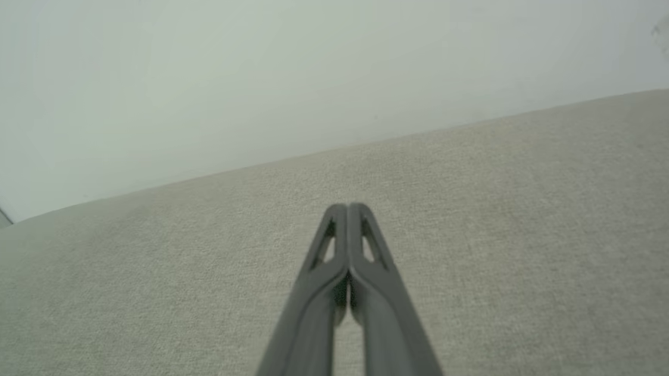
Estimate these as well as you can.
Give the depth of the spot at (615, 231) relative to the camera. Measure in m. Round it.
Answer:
0.23
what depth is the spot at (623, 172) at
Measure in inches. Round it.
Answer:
11
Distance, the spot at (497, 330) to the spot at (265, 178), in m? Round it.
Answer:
0.32
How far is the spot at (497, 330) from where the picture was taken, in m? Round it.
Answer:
0.20
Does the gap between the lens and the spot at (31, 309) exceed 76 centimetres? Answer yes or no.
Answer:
No
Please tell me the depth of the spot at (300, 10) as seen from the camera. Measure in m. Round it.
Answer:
0.56
